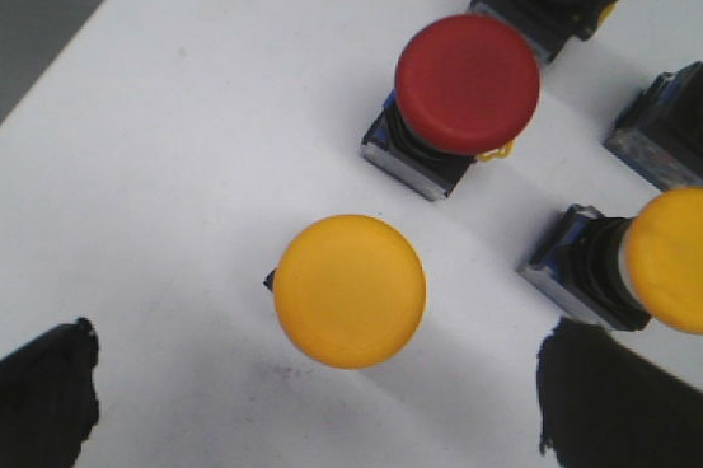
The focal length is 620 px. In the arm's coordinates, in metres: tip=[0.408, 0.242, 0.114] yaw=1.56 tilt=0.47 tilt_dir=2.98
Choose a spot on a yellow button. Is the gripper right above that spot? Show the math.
Yellow button: at (351, 290)
Spot straight below the gripper: (289, 347)
Gap right in the picture: about 0.011 m
Gap up in the picture: about 0.021 m
Picture right, in the arm's axes = (cos(yaw), sin(yaw)) = (cos(1.56), sin(1.56)) = (0.011, 1.000)
Picture up, in the arm's axes = (-sin(yaw), cos(yaw)) = (-1.000, 0.011)
Move = gap right * picture right + gap up * picture up = 0.011 * (0.011, 1.000) + 0.021 * (-1.000, 0.011) = (-0.021, 0.011) m
Goal = tip + move = (0.408, 0.242) + (-0.021, 0.011) = (0.387, 0.253) m
Length of the move = sqrt((-0.021)^2 + 0.011^2) = 0.024 m
Lined up (within 0.02 m)? 0.024 >= 0.02, so no
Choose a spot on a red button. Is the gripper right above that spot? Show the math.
Red button: at (467, 83)
Spot straight below the gripper: (289, 347)
Gap right in the picture: about 0.039 m
Gap up in the picture: about 0.075 m
Picture right, in the arm's axes = (cos(yaw), sin(yaw)) = (cos(1.56), sin(1.56)) = (0.011, 1.000)
Picture up, in the arm's axes = (-sin(yaw), cos(yaw)) = (-1.000, 0.011)
Move = gap right * picture right + gap up * picture up = 0.039 * (0.011, 1.000) + 0.075 * (-1.000, 0.011) = (-0.075, 0.040) m
Goal = tip + move = (0.408, 0.242) + (-0.075, 0.040) = (0.333, 0.282) m
Length of the move = sqrt((-0.075)^2 + 0.040^2) = 0.085 m
Lined up (within 0.02 m)? 0.085 >= 0.02, so no
